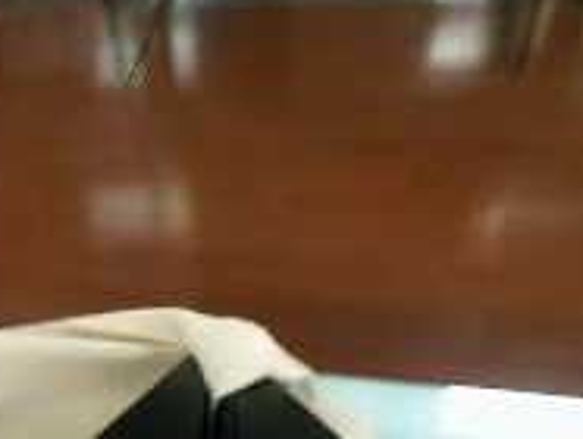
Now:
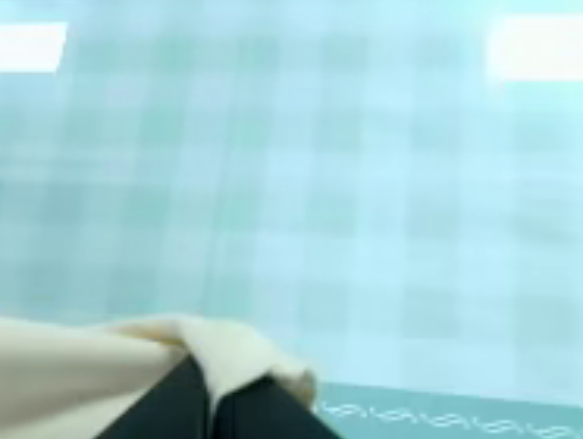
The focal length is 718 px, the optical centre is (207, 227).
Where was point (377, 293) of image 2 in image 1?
out of view
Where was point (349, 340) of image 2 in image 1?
out of view
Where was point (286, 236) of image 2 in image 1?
out of view
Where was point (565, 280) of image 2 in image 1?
out of view
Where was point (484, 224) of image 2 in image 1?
out of view
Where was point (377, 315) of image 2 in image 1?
out of view
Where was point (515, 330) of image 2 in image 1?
out of view
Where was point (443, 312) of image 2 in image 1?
out of view
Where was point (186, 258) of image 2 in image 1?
out of view
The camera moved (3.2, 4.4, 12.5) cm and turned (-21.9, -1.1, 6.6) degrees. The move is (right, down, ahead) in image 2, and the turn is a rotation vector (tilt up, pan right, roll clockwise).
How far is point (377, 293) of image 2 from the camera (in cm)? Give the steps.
In image 1: out of view, so can't triangulate
Estimated depth ≈ 56.9 cm
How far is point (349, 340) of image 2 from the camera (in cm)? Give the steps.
In image 1: out of view, so can't triangulate
Estimated depth ≈ 55.8 cm
